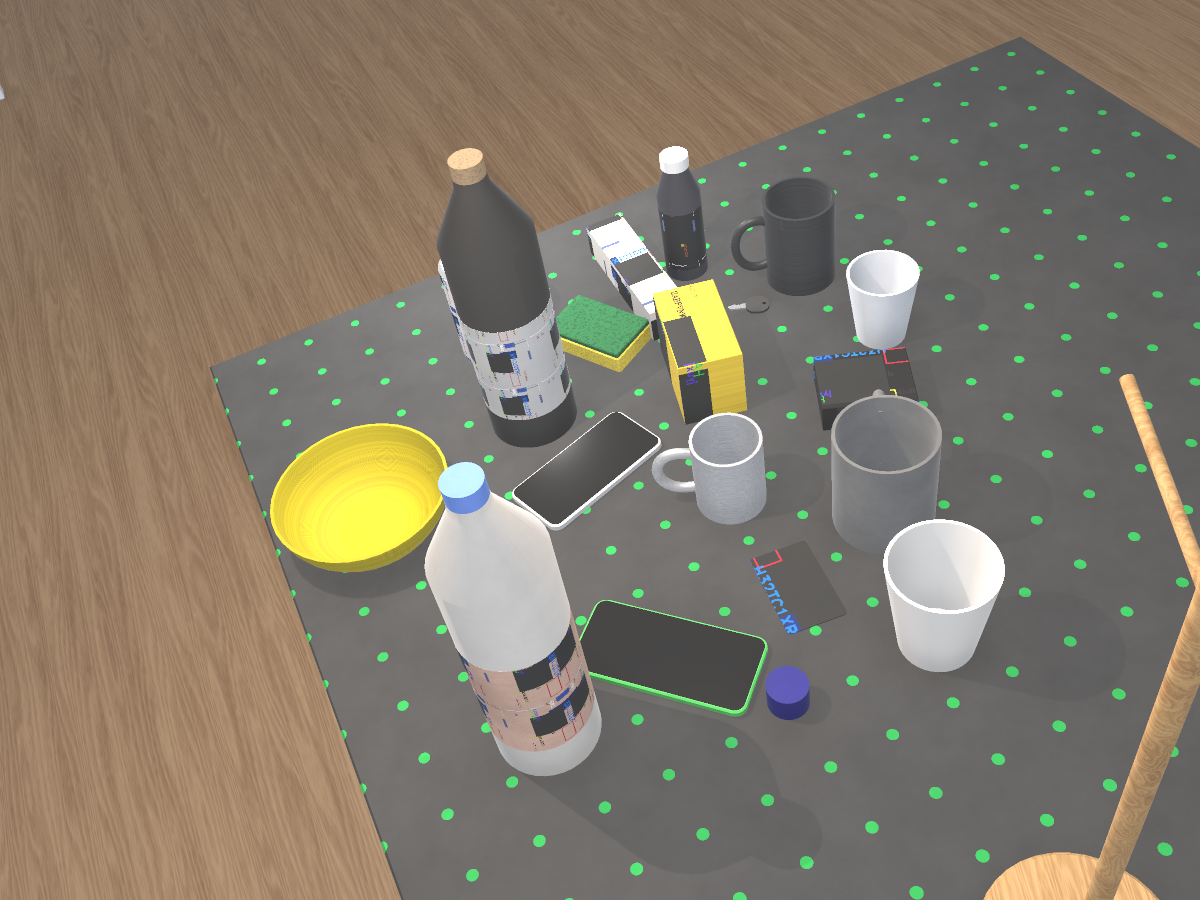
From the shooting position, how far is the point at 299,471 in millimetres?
1176

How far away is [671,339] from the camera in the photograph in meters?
1.175

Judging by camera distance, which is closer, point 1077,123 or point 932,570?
point 932,570

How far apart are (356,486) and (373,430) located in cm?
5.9

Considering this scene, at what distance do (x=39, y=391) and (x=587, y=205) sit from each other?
127.2 centimetres

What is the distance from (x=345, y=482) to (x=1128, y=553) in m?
0.718

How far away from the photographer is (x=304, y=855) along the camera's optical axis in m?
1.818

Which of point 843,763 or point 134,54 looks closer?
point 843,763

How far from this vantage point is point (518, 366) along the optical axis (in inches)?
44.61

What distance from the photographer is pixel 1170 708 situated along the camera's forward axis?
576 millimetres

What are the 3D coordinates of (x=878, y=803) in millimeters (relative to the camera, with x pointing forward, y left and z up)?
(914, -209, -265)

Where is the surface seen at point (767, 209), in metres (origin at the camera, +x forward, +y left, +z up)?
(1.252, -0.172, 0.247)

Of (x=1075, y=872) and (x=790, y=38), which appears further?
(x=790, y=38)

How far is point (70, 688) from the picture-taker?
2.091m

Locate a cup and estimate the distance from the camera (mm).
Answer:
(941, 582), 996 mm

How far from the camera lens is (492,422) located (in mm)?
1221

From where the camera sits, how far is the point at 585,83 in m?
3.158

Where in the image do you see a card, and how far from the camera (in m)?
(797, 587), 1.054 m

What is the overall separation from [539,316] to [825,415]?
0.287 metres
